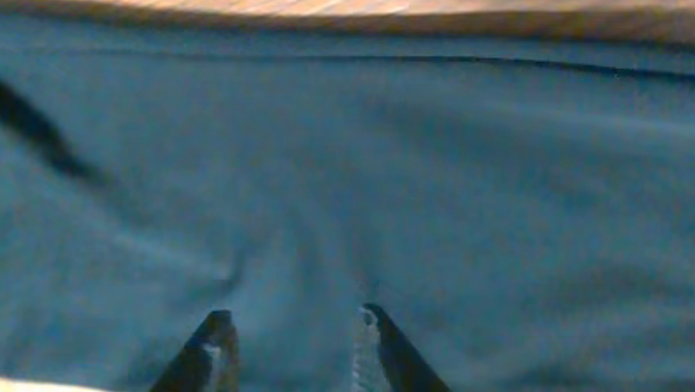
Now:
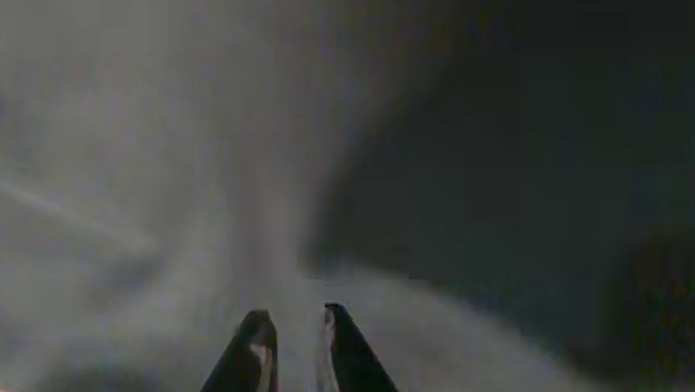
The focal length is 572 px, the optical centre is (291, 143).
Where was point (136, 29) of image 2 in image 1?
[154, 188]
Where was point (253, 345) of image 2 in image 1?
on the gripper
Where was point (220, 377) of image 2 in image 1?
on the gripper
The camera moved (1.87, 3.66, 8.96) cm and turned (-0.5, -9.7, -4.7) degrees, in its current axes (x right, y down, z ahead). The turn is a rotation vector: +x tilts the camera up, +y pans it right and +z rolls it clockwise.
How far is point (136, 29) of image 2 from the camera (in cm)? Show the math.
In image 1: (154, 188)
Lens distortion: small
With the camera's turn undone = (154, 188) rotated by (0.5, 9.7, 4.7) degrees = (250, 175)
Shift in y = 175 - 29 = 146 px
Pixels from centre = 175 - 143 = 32 px
Depth = (focal length * move down - pixels from centre * move ahead) / shift = (572 * 3.66 - 32 * 8.96) / 146 = (2093.52 - 286.72) / 146 = 1806.8 / 146 = 12.4 cm
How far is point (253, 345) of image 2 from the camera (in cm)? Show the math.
In image 1: it moves with the camera, so can't triangulate
Depth ~ 7.7 cm
